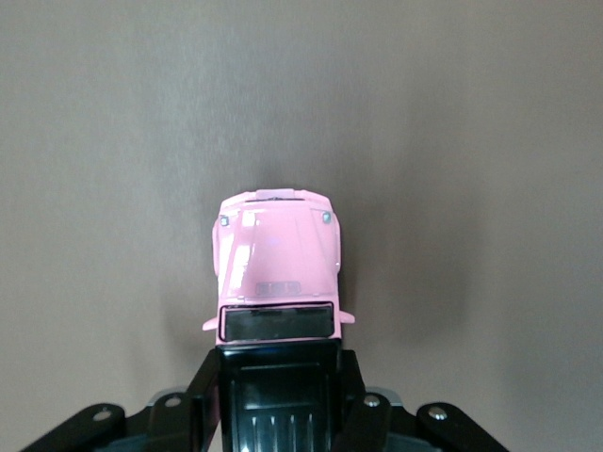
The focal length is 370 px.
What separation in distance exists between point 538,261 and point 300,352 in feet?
0.424

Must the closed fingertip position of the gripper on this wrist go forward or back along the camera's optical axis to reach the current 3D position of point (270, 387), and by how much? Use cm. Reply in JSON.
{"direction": "back", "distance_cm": 3.9}

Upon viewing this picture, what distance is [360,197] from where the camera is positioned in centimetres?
17.0

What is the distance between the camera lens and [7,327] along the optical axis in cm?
17.0

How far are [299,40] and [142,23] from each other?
0.069 meters

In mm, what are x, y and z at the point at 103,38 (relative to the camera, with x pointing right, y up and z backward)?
(-88, 84, -158)

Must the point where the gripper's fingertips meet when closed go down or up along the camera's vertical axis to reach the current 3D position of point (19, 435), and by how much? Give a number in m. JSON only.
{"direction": "down", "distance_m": 0.037}

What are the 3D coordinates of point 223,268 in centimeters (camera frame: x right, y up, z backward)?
(-3.1, -1.5, -13.8)

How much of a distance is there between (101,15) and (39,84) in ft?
0.133

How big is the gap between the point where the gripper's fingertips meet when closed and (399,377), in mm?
61

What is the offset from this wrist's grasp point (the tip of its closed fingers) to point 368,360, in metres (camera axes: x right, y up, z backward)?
(0.042, -0.002, -0.015)

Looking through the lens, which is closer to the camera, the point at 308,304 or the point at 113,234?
the point at 308,304

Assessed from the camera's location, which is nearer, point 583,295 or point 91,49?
point 91,49

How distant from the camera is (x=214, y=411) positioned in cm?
13.8

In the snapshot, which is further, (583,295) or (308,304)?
(583,295)

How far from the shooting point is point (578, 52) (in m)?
0.166

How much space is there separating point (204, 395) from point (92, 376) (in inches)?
3.34

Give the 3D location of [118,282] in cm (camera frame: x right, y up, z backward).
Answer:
(-8.7, -2.4, -17.0)

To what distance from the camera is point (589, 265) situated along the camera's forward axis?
0.583 ft

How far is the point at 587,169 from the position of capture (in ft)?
0.565

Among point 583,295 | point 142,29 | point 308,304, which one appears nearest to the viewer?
point 308,304

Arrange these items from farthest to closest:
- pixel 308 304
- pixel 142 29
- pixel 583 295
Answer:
pixel 583 295, pixel 142 29, pixel 308 304

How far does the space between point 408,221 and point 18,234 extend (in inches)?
7.09

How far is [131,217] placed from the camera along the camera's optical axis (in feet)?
0.547

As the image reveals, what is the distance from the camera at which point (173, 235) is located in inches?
6.63

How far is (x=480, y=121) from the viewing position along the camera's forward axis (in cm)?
16.8

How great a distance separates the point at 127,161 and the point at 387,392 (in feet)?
0.499
